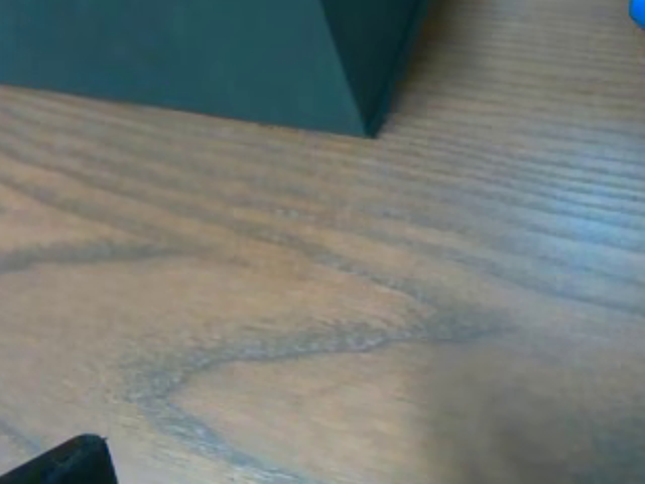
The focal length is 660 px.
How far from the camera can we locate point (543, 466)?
0.549ft

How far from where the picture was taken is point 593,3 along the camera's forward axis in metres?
0.24

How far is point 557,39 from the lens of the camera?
0.23 m

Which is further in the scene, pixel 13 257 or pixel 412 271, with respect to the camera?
pixel 13 257

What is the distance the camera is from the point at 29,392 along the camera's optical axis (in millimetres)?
222

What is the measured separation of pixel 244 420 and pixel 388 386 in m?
0.04

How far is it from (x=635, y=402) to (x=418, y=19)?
0.17 m

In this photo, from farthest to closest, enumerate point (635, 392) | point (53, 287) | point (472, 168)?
point (53, 287) > point (472, 168) > point (635, 392)

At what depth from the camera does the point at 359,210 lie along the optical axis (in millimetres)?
221

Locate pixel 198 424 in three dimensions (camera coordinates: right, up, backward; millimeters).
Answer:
(-36, -54, -201)

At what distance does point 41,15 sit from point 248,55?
0.246ft

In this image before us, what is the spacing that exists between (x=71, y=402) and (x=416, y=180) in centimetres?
13.0

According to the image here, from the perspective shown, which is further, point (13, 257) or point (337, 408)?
point (13, 257)

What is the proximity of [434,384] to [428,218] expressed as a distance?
5.5cm

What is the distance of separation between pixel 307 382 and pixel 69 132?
0.15 meters

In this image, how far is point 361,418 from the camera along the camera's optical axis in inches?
7.39

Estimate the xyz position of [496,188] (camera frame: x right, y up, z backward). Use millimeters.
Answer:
(58, 18, -211)

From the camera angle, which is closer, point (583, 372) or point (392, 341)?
point (583, 372)

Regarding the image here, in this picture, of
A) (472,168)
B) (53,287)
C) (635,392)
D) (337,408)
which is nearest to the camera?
(635,392)

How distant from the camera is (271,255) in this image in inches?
8.75

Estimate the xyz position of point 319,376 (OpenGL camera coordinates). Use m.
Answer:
(0.000, -0.040, -0.197)

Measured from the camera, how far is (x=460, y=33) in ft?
0.81

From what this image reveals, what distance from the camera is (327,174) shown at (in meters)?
0.23
